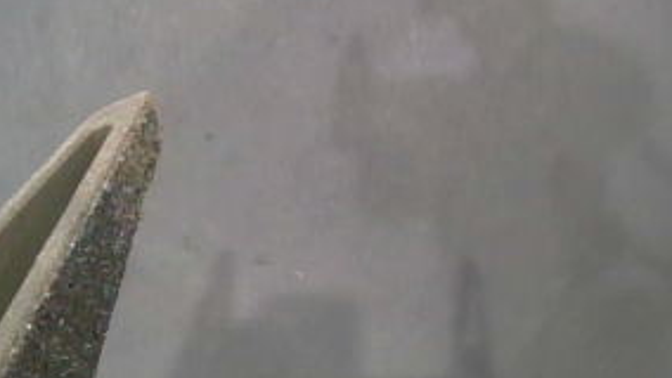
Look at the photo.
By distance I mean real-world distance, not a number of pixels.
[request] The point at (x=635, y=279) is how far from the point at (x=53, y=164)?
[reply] 11.5 inches.
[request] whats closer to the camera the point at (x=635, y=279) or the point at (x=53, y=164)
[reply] The point at (x=53, y=164).
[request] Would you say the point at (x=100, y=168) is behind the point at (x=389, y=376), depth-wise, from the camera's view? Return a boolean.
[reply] False
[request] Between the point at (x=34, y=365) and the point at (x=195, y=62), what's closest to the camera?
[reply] The point at (x=34, y=365).
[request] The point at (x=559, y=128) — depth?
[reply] 13.5 inches.
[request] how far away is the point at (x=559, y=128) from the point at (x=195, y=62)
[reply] 6.5 inches.
